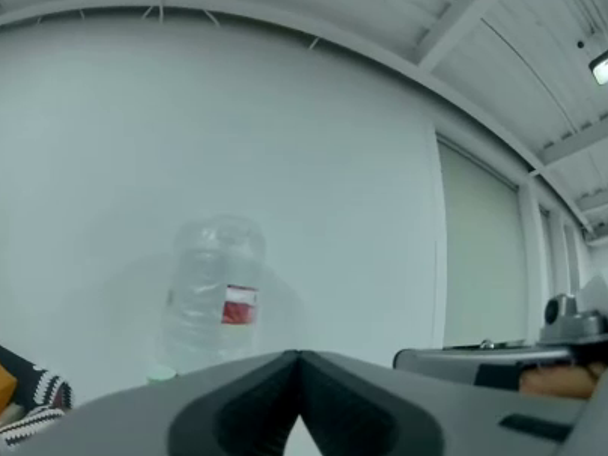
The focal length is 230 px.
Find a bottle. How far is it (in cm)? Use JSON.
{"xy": [209, 313], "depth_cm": 51.6}
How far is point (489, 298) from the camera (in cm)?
150.6
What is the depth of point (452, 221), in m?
1.515
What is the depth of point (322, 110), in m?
1.134
